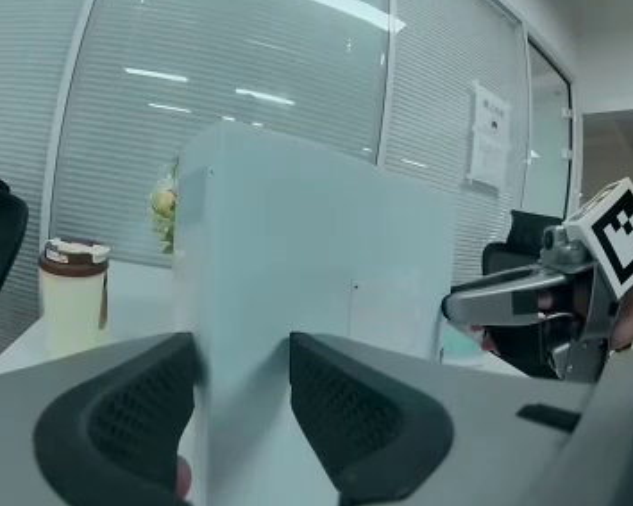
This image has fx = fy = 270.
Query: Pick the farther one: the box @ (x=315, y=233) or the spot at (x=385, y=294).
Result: The spot at (x=385, y=294).
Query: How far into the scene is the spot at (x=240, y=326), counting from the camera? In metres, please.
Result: 0.111 m.
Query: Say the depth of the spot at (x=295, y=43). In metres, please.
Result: 0.784 m.
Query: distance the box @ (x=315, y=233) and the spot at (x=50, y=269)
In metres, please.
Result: 0.321 m.
